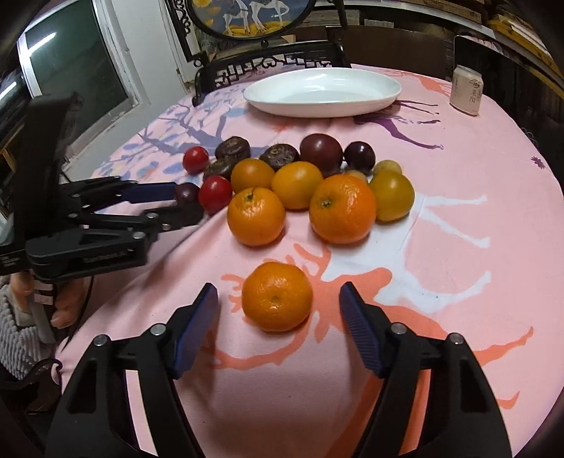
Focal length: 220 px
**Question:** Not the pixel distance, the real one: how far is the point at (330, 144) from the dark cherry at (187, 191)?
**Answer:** Approx. 0.130 meters

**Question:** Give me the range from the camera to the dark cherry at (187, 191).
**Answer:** Approx. 0.179 meters

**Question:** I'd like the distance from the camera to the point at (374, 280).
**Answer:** Approx. 0.121 meters

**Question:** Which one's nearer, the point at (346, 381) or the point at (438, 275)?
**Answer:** The point at (346, 381)

